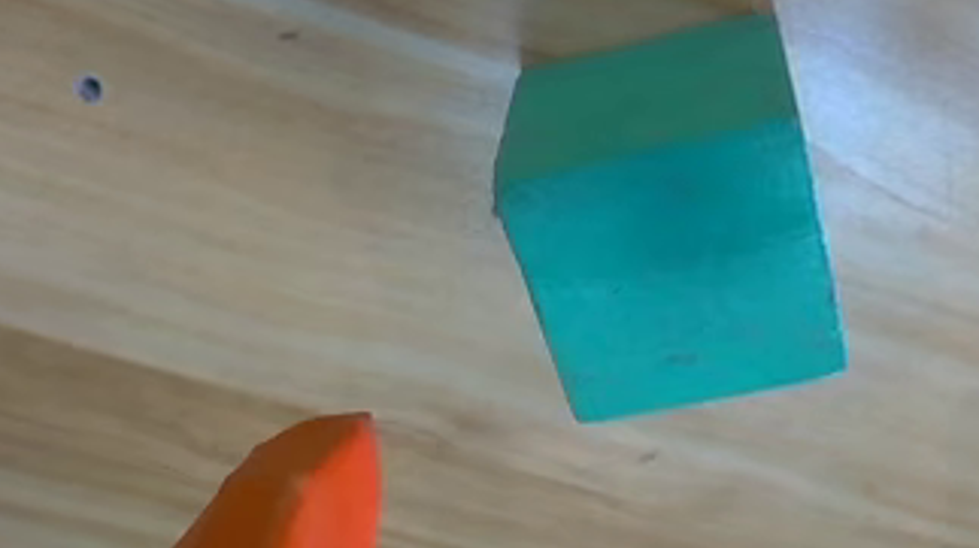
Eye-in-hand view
the teal-green cube measured width (metres) = 0.039
the teal-green cube distance from viewpoint (metres) = 0.151
